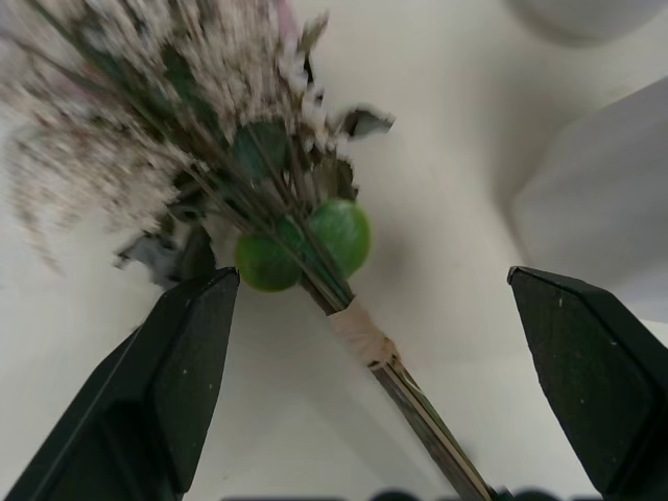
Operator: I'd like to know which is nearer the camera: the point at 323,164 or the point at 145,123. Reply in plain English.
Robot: The point at 145,123 sits closer.
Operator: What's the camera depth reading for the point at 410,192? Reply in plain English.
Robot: That's 170mm.
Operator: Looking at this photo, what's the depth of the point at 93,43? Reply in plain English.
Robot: Maybe 106mm.
